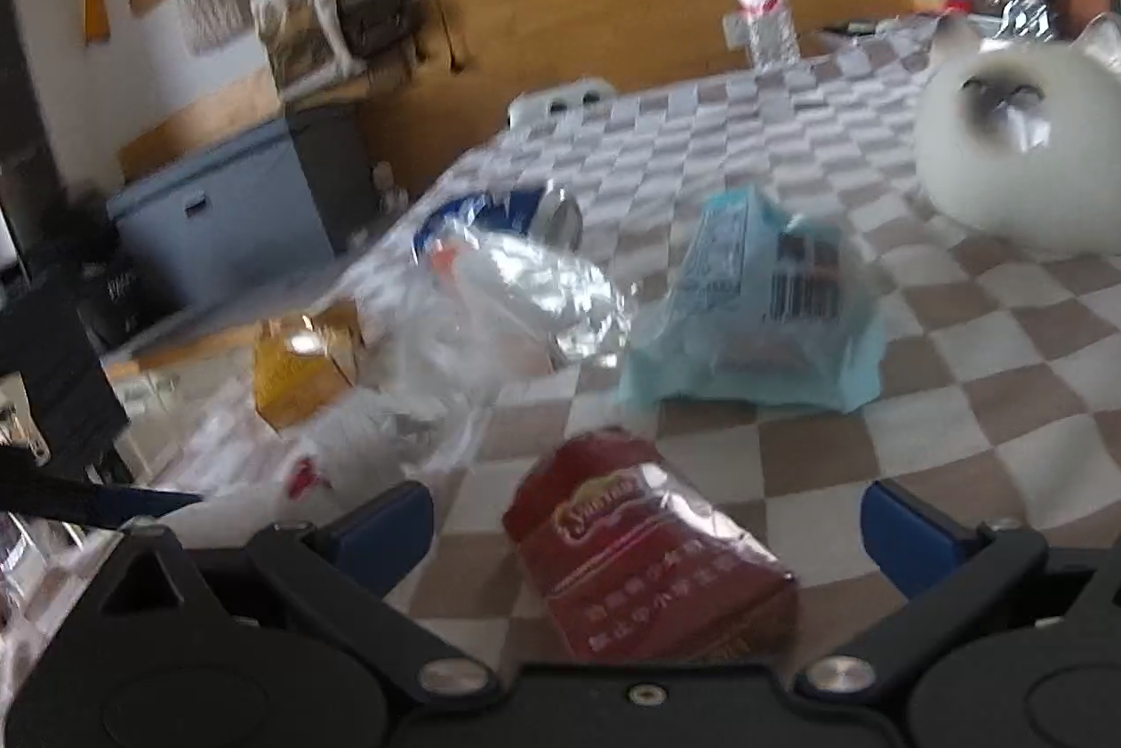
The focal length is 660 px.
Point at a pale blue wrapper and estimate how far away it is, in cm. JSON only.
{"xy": [764, 311], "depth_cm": 24.7}
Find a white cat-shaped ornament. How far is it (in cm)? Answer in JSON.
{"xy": [1048, 151], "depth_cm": 27.3}
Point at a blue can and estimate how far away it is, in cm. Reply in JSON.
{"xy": [506, 213], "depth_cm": 36.8}
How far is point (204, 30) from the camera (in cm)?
149.3
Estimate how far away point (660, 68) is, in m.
1.605
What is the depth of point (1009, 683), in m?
0.051
